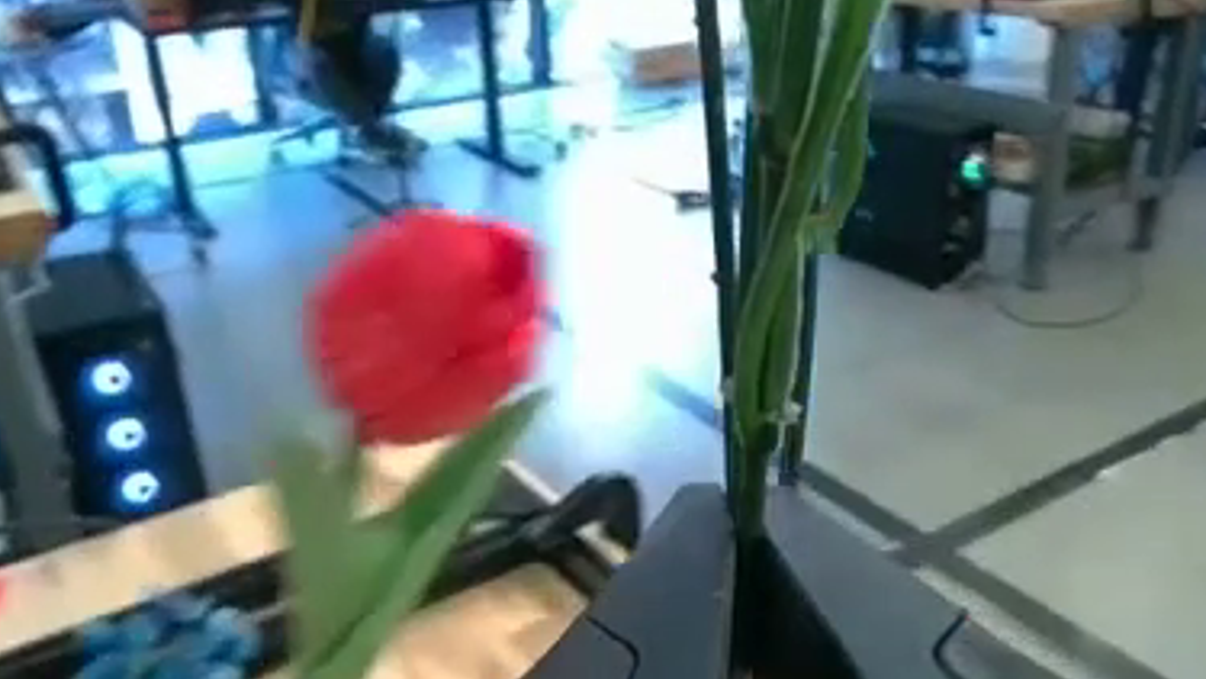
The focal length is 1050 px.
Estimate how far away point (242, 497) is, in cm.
67.4
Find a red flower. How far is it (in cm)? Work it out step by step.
Pixel: (422, 307)
Opposite edges: (303, 326), (541, 326)
Span in pixels = 541 - 303 = 238 px
Real span ~ 4.0 cm
Depth = focal length * real span / span in pixels = 1050 * 4.0 / 238 = 17.6 cm
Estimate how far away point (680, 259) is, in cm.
348.3
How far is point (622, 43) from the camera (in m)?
5.277
